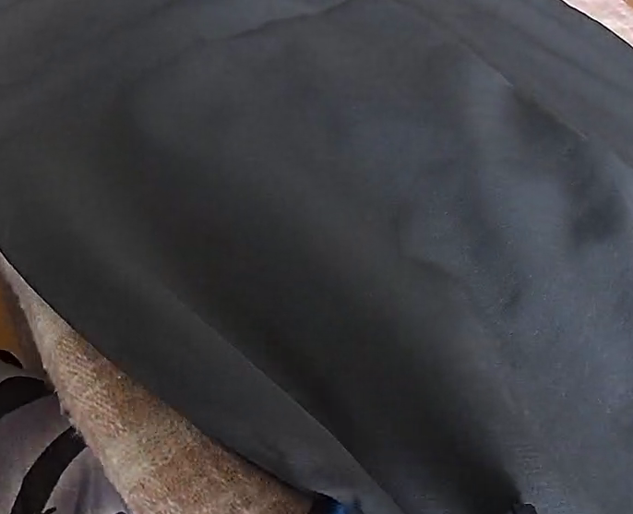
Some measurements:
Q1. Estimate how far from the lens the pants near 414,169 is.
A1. 0.187 m

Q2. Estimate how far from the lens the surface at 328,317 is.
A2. 0.148 m

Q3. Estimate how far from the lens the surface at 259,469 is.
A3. 0.128 m

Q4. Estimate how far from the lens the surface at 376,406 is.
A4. 0.132 m

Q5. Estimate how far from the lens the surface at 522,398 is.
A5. 0.142 m

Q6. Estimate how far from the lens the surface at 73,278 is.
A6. 0.152 m

